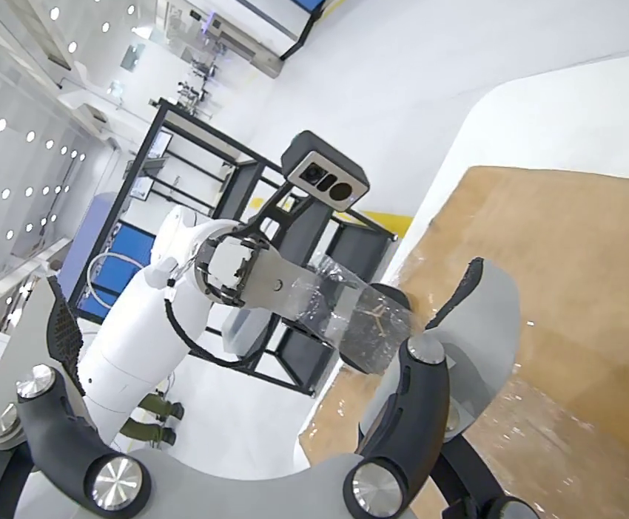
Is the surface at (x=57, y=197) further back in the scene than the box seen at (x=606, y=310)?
Yep.

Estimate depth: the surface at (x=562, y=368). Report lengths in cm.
Roughly 16.5 cm.

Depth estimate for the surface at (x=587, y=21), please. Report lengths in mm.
Roughly 1234 mm.

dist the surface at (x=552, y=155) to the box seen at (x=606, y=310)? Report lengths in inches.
That's roughly 11.3 in.

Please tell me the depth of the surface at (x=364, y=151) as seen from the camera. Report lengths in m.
It's 2.158 m away.

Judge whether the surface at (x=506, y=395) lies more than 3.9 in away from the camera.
Yep.

